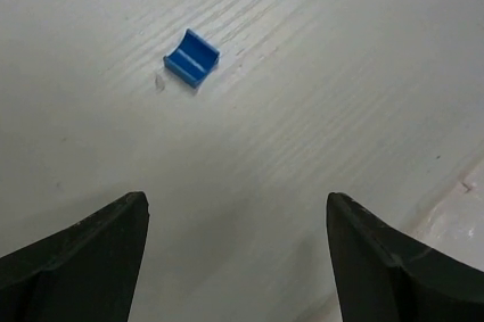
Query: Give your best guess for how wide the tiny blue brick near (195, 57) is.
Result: 1.6 centimetres
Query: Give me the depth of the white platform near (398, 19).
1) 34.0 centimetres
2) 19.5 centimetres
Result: 2
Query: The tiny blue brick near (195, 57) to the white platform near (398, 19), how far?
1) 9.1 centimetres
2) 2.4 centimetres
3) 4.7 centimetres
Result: 1
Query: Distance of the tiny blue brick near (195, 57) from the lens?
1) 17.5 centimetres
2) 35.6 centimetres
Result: 1
